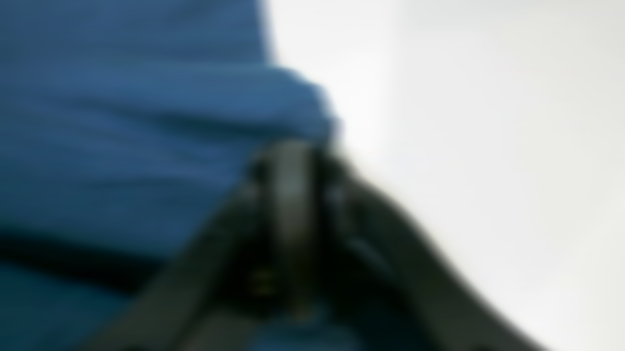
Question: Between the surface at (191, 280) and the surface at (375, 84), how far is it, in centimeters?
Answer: 16.1 centimetres

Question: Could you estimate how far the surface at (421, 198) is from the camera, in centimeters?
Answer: 20.2 centimetres

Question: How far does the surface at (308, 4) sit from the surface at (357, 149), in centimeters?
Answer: 7.5 centimetres

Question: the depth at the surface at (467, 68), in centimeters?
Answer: 21.7 centimetres

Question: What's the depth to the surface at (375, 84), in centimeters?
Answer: 21.2 centimetres

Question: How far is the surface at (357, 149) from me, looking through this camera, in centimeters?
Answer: 20.4 centimetres

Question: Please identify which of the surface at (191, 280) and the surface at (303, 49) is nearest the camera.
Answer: The surface at (191, 280)

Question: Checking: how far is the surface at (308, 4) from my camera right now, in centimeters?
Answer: 21.8 centimetres

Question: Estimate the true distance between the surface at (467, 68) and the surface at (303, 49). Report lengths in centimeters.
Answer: 8.0 centimetres

